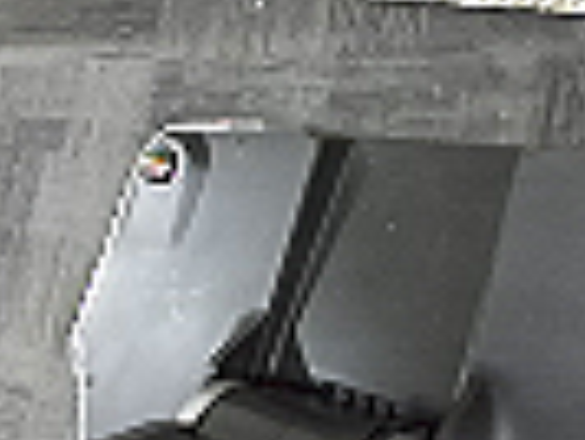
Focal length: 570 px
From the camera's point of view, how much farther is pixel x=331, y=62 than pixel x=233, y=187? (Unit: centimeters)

Pixel x=331, y=62 is 30.1 centimetres farther back.

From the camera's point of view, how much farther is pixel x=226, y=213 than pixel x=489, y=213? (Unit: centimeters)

Pixel x=226, y=213 is 12.1 centimetres farther back.

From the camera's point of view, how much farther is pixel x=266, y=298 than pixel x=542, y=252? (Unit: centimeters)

Pixel x=266, y=298 is 11.8 centimetres farther back.

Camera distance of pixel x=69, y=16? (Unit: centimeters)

Roughly 126.2 centimetres from the viewpoint.

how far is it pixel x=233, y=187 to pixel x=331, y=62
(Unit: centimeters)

Roughly 38.5 centimetres in a straight line.

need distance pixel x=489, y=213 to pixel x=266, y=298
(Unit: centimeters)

About 21.3 centimetres.

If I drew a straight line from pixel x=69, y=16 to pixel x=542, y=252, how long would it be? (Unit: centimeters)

They're about 114.8 centimetres apart.

